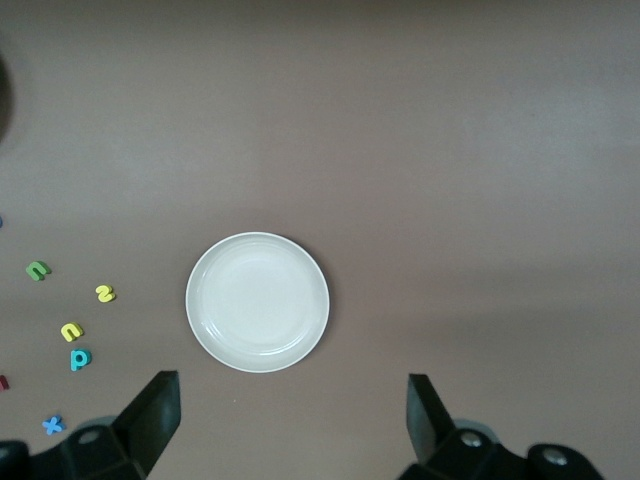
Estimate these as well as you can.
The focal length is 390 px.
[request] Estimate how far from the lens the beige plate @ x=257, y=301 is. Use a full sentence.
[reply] Seen from the camera, the beige plate @ x=257, y=301 lies at a depth of 55.2 centimetres.
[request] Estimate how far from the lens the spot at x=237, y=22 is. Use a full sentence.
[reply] Seen from the camera, the spot at x=237, y=22 lies at a depth of 51.8 centimetres.
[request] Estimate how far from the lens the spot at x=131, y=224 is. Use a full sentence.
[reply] Seen from the camera, the spot at x=131, y=224 lies at a depth of 55.1 centimetres.
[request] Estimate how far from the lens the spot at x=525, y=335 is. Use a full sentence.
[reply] Seen from the camera, the spot at x=525, y=335 lies at a depth of 55.2 centimetres.
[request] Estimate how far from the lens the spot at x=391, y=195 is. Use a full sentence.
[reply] Seen from the camera, the spot at x=391, y=195 lies at a depth of 53.7 centimetres.
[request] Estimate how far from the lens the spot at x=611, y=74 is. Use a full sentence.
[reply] Seen from the camera, the spot at x=611, y=74 lies at a depth of 51.2 centimetres.
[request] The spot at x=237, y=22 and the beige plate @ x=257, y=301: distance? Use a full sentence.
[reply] The spot at x=237, y=22 and the beige plate @ x=257, y=301 sit about 38.3 centimetres from each other.
